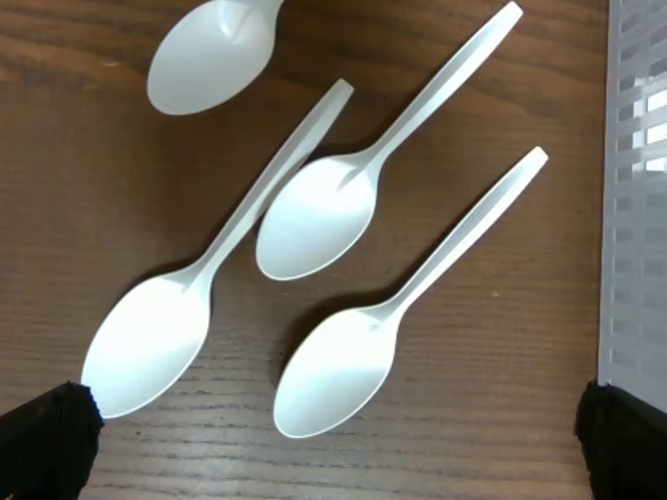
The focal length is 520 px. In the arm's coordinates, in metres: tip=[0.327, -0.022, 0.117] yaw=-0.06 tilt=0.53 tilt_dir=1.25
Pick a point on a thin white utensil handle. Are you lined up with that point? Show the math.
Thin white utensil handle: pixel (508, 188)
Where the gripper would land: (286, 324)
Offset right in the image ≈ 0.100 m
Offset up in the image ≈ 0.060 m
Image right, in the arm's axes = (cos(yaw), sin(yaw)) = (cos(-0.06), sin(-0.06)) = (0.998, -0.060)
Image up, in the arm's axes = (-sin(yaw), cos(yaw)) = (0.060, 0.998)
Move = offset right * image right + offset up * image up = 0.100 * (0.998, -0.060) + 0.060 * (0.060, 0.998) = (0.103, 0.054) m
Target = tip + move = (0.327, -0.022) + (0.103, 0.054) = (0.430, 0.032) m
Distance to move = sqrt(0.103^2 + 0.054^2) = 0.116 m
Lined up (within 0.02 m)? 0.116 >= 0.02, so no
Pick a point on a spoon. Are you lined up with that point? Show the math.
Spoon: pixel (317, 220)
Where the gripper would land: (286, 324)
Offset right in the image ≈ 0.011 m
Offset up in the image ≈ 0.044 m
Image right, in the arm's axes = (cos(yaw), sin(yaw)) = (cos(-0.06), sin(-0.06)) = (0.998, -0.060)
Image up, in the arm's axes = (-sin(yaw), cos(yaw)) = (0.060, 0.998)
Move = offset right * image right + offset up * image up = 0.011 * (0.998, -0.060) + 0.044 * (0.060, 0.998) = (0.014, 0.043) m
Target = tip + move = (0.327, -0.022) + (0.014, 0.043) = (0.341, 0.021) m
Distance to move = sqrt(0.014^2 + 0.043^2) = 0.045 m
Lined up (within 0.02 m)? 0.045 >= 0.02, so no
